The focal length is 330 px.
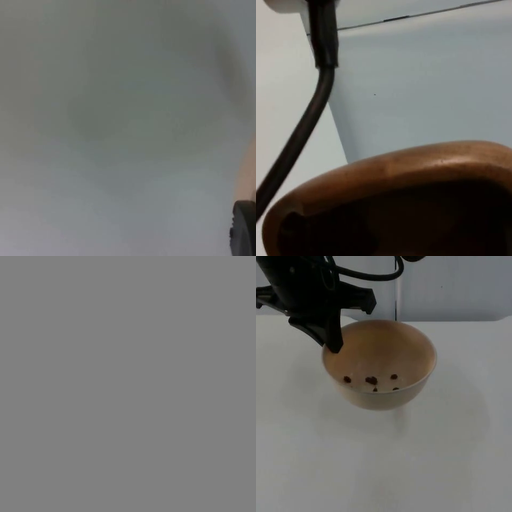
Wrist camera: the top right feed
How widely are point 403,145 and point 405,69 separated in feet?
0.467

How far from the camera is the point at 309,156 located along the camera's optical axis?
0.520 metres

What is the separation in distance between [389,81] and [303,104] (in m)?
0.140

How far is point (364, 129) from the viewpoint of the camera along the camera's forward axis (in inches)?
24.14

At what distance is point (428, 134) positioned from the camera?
0.554 meters

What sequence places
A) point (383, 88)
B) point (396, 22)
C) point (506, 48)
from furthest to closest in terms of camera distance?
point (383, 88), point (396, 22), point (506, 48)

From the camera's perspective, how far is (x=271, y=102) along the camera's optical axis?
461 mm

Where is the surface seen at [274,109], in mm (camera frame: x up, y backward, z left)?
(25, -464, 149)

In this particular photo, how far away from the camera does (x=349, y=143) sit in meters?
0.614

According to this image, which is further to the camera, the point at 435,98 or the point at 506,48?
the point at 435,98

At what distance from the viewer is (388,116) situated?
0.575 metres

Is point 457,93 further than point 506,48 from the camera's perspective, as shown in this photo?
Yes

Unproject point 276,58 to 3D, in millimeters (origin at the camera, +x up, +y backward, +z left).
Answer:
(95, -471, 147)

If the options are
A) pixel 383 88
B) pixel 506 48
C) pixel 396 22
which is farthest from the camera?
pixel 383 88

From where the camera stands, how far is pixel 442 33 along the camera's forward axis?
46.2 cm

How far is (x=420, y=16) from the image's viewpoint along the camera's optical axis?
46.5 cm

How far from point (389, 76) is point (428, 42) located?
0.289 ft

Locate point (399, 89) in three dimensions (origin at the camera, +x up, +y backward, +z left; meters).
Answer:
(0.062, -0.540, -0.024)

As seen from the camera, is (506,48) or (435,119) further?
(435,119)

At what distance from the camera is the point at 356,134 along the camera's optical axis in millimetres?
623

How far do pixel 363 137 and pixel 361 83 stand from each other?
0.356 feet

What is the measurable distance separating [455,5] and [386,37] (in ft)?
0.380

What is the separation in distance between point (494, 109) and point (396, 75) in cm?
15.9
